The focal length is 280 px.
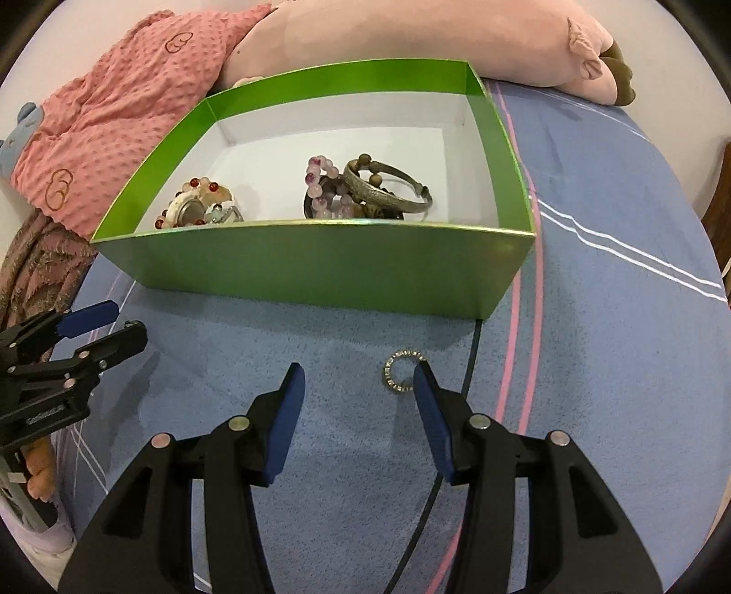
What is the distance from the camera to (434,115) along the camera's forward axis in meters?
0.216

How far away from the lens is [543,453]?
61 millimetres

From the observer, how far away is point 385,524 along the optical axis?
0.336ft

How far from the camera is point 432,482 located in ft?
0.360

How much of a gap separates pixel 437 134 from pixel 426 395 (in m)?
0.227

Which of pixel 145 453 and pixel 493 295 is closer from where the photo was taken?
pixel 145 453

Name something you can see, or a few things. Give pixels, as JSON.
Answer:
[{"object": "silver bangle", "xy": [388, 189]}, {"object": "sparkly silver ring", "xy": [402, 371]}]

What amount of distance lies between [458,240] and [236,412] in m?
0.142

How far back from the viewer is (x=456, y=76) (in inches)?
6.97

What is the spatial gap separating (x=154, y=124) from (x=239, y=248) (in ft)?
1.339

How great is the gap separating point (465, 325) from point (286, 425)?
103 mm

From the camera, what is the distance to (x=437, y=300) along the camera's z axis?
5.15 inches

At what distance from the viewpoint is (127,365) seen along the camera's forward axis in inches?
6.46

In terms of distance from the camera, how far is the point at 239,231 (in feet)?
0.338

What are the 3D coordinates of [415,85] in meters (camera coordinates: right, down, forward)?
(0.048, -0.188, 0.193)

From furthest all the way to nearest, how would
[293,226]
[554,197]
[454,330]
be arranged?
1. [554,197]
2. [454,330]
3. [293,226]

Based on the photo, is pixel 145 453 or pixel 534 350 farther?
pixel 534 350

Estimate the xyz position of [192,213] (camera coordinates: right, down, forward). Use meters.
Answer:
(-0.132, -0.066, 0.185)
